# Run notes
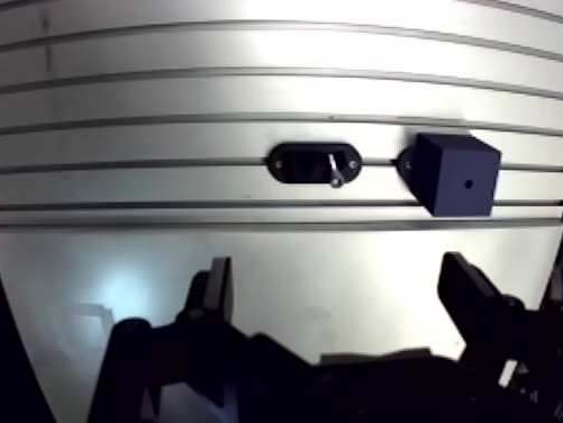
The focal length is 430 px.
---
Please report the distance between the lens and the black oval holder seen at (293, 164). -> 45.8 centimeters
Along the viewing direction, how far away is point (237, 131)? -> 46.1 centimeters
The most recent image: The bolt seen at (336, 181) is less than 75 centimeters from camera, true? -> yes
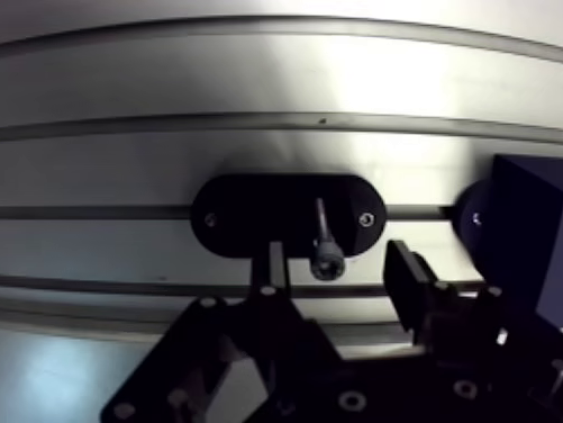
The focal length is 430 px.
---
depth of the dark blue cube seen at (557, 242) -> 16.8 centimeters
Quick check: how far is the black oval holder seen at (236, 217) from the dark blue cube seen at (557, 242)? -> 15.8 centimeters
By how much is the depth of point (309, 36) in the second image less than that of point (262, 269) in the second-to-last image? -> 31.4 centimeters
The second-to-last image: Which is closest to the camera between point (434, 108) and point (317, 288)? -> point (434, 108)
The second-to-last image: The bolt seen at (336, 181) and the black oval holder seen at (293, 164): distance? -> 5.1 centimeters
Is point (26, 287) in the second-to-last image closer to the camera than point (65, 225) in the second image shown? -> no
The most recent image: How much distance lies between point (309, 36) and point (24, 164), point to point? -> 17.6 centimeters
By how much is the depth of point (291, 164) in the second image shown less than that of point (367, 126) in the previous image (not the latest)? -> 24.2 centimeters
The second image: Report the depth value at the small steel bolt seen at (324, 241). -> 19.1 centimeters
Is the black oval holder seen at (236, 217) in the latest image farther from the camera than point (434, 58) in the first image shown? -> no
